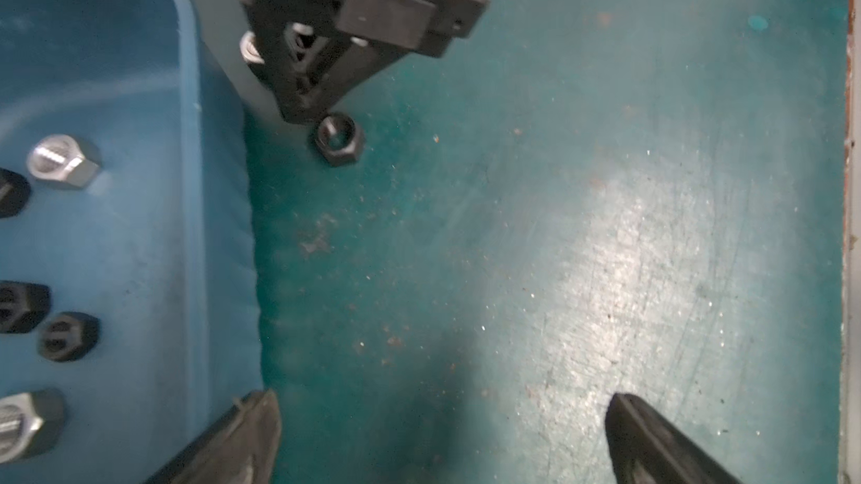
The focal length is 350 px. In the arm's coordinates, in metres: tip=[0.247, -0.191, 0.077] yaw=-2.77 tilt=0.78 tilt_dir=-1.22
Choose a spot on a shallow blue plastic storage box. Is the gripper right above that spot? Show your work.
Shallow blue plastic storage box: at (77, 51)
Going straight down, the gripper lands at: (440, 383)
Offset right in the picture ≈ -0.184 m
Offset up in the picture ≈ 0.148 m
Picture right, in the arm's axes = (cos(yaw), sin(yaw)) = (cos(-2.77), sin(-2.77)) = (-0.932, -0.363)
Picture up, in the arm's axes = (-sin(yaw), cos(yaw)) = (0.363, -0.932)
Move = offset right * picture right + offset up * picture up = -0.184 * (-0.932, -0.363) + 0.148 * (0.363, -0.932) = (0.225, -0.071) m
Target = tip + move = (0.247, -0.191) + (0.225, -0.071) = (0.472, -0.262) m
Length of the move = sqrt(0.225^2 + (-0.071)^2) = 0.236 m
Lined up (within 0.02 m)? 0.236 >= 0.02, so no
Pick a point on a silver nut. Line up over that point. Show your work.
Silver nut: at (62, 161)
Going straight down, the gripper lands at: (440, 383)
Offset right in the picture ≈ -0.185 m
Offset up in the picture ≈ 0.096 m
Picture right, in the arm's axes = (cos(yaw), sin(yaw)) = (cos(-2.77), sin(-2.77)) = (-0.932, -0.363)
Picture up, in the arm's axes = (-sin(yaw), cos(yaw)) = (0.363, -0.932)
Move = offset right * picture right + offset up * picture up = -0.185 * (-0.932, -0.363) + 0.096 * (0.363, -0.932) = (0.207, -0.022) m
Target = tip + move = (0.247, -0.191) + (0.207, -0.022) = (0.454, -0.213) m
Length of the move = sqrt(0.207^2 + (-0.022)^2) = 0.208 m
Lined up already (within 0.02 m)? 0.208 >= 0.02, so no
